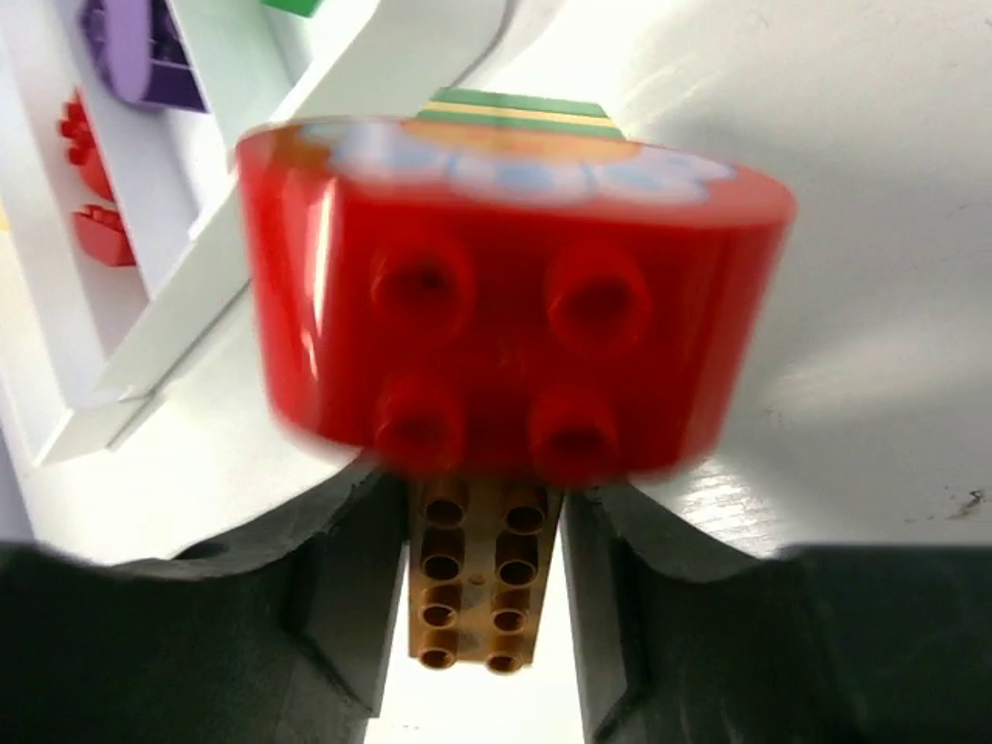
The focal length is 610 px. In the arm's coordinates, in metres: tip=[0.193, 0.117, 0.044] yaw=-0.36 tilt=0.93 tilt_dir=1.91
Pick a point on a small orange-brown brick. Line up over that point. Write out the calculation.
Small orange-brown brick: at (473, 582)
Spot straight below the gripper: (576, 411)
Error right in the image: about 0.015 m, ignoring height (the point only appears left of the landing spot because of the viewpoint)
Error up in the image: about -0.022 m
Image right, in the arm's axes = (cos(yaw), sin(yaw)) = (cos(-0.36), sin(-0.36)) = (0.936, -0.352)
Image up, in the arm's axes = (-sin(yaw), cos(yaw)) = (0.352, 0.936)
Move = error right * image right + error up * image up = 0.015 * (0.936, -0.352) + (-0.022) * (0.352, 0.936) = (0.006, -0.026) m
Goal = tip + move = (0.193, 0.117) + (0.006, -0.026) = (0.199, 0.091) m
Distance to move = sqrt(0.006^2 + (-0.026)^2) = 0.027 m
Lined up before moving (within 0.02 m)? 0.027 >= 0.02, so no
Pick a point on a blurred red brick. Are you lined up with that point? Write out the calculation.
Blurred red brick: at (512, 295)
Spot straight below the gripper: (576, 411)
Error right in the image: about 0.047 m, ignoring height (the point only appears left of the landing spot because of the viewpoint)
Error up in the image: about 0.043 m
Image right, in the arm's axes = (cos(yaw), sin(yaw)) = (cos(-0.36), sin(-0.36)) = (0.936, -0.352)
Image up, in the arm's axes = (-sin(yaw), cos(yaw)) = (0.352, 0.936)
Move = error right * image right + error up * image up = 0.047 * (0.936, -0.352) + 0.043 * (0.352, 0.936) = (0.059, 0.024) m
Goal = tip + move = (0.193, 0.117) + (0.059, 0.024) = (0.252, 0.141) m
Distance to move = sqrt(0.059^2 + 0.024^2) = 0.064 m
Lined up (within 0.02 m)? 0.064 >= 0.02, so no
